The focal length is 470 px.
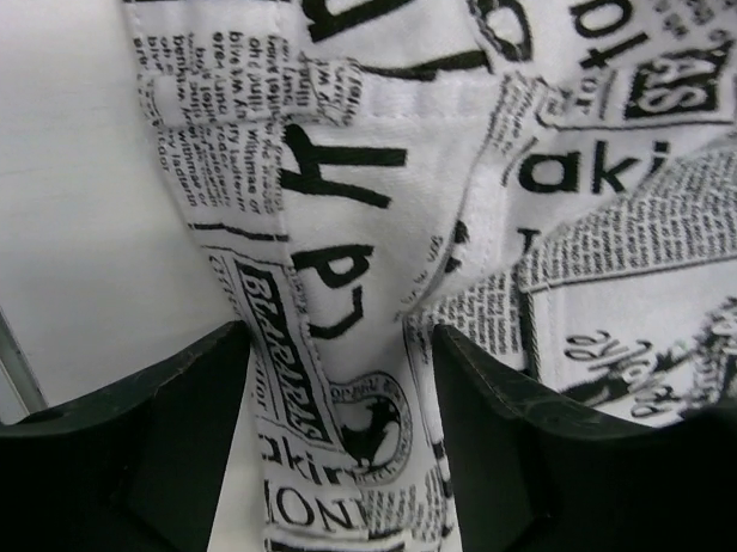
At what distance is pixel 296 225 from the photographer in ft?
0.407

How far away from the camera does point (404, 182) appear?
123mm

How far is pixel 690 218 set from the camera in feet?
0.486

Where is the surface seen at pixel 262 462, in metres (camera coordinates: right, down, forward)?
(-0.040, 0.071, 0.176)

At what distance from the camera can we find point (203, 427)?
102mm

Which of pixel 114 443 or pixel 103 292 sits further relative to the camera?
pixel 103 292

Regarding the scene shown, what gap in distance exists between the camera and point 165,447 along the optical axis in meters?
0.080

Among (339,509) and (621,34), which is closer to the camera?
(621,34)

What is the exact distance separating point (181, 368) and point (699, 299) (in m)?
0.170

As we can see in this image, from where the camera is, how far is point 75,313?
140mm

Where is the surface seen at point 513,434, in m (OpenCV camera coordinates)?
(0.021, 0.023, 0.067)

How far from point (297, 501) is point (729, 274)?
0.174 m

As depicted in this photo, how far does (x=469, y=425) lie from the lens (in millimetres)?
94

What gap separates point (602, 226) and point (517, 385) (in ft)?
0.250

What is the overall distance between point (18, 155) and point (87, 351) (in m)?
0.062

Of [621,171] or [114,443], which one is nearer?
[114,443]

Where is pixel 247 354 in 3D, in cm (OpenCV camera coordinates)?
(-3.7, 2.4, 14.2)

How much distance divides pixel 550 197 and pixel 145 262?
0.395ft

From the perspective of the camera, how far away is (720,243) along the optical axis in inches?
6.03

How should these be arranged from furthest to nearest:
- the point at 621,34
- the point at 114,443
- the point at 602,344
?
the point at 602,344 → the point at 621,34 → the point at 114,443

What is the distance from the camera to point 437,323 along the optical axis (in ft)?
0.475

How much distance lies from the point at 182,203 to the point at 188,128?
0.070 ft

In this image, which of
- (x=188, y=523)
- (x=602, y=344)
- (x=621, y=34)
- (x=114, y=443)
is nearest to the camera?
(x=114, y=443)
